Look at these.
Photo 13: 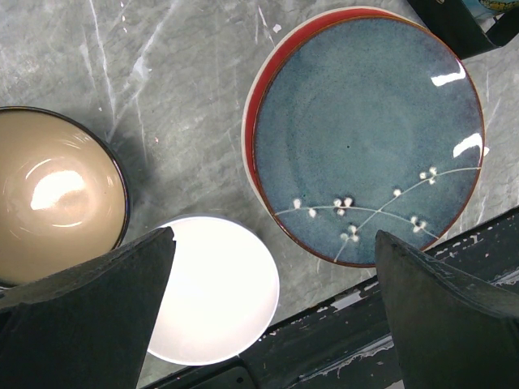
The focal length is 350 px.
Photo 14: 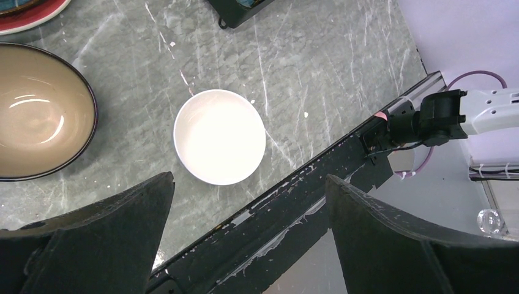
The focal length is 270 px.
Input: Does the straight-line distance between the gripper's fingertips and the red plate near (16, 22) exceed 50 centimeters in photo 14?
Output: No
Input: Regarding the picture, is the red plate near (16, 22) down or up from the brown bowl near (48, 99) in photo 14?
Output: Up
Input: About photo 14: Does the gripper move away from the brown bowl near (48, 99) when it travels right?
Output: Yes
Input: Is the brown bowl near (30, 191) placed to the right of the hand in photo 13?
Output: No
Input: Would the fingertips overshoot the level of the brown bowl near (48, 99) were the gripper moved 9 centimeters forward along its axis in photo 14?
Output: No
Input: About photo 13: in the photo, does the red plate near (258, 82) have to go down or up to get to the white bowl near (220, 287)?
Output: Down
